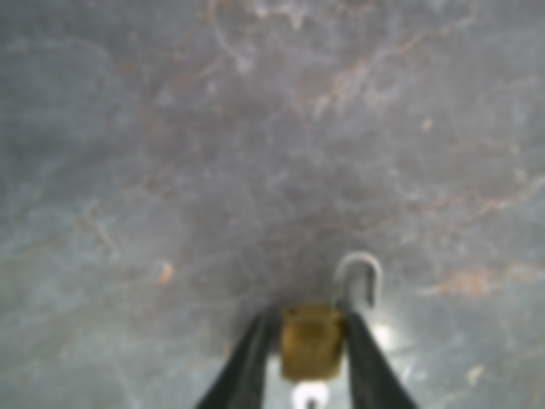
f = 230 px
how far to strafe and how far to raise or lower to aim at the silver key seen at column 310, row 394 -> right: 0.1 in and down: 1.1 in
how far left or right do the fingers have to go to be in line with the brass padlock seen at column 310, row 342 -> right: 0.1 in
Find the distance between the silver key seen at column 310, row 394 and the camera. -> 3.9 in
